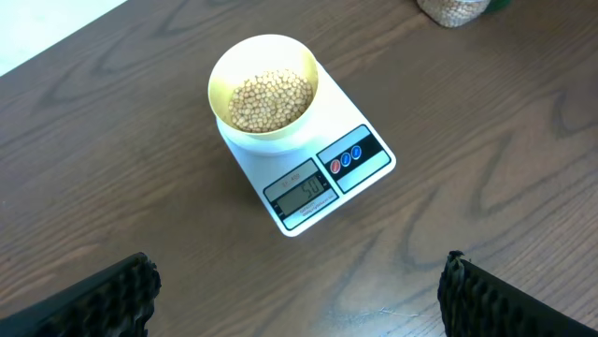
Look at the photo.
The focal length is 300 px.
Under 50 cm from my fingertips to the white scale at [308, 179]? Yep.
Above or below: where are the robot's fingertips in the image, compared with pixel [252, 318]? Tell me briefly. In the image, the robot's fingertips are above pixel [252, 318].
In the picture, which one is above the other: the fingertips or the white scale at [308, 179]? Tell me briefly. In the picture, the white scale at [308, 179] is above the fingertips.
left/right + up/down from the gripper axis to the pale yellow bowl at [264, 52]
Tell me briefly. Move 1.6 in left and 1.5 in up.
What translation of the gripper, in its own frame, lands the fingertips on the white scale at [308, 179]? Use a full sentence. Move the gripper 0.3 in right, 3.4 in down and 9.0 in forward.
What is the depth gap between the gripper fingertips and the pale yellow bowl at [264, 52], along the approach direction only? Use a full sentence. Only counting the approach direction, the pale yellow bowl at [264, 52] is forward of the fingertip plane by 11.6 in.
